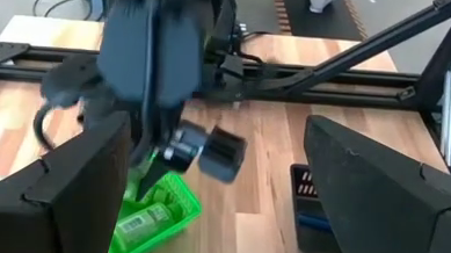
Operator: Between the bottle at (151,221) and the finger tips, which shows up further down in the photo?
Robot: The bottle at (151,221).
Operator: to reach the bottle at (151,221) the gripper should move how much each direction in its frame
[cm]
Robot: Left 5.0cm; down 25.2cm; forward 24.9cm.
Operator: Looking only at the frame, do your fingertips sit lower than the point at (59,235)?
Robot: No.
